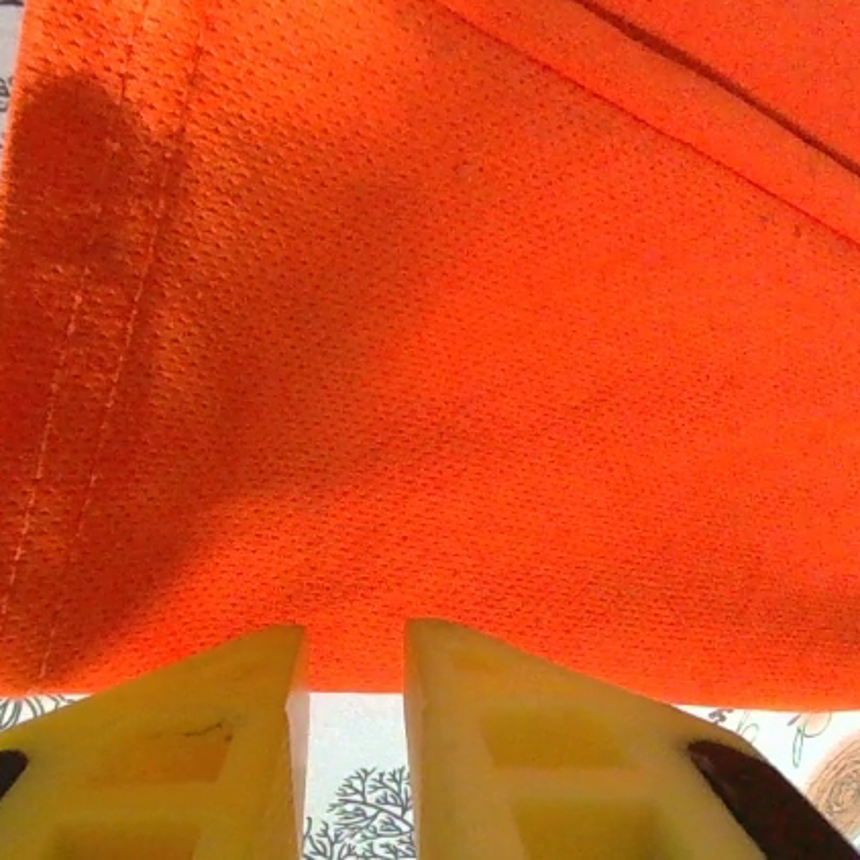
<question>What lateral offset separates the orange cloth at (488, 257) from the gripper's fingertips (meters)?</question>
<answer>0.018 to the right</answer>
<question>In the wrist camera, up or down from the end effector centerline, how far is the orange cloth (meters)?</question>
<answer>0.039 up</answer>
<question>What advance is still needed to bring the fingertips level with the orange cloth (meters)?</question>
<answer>0.034</answer>
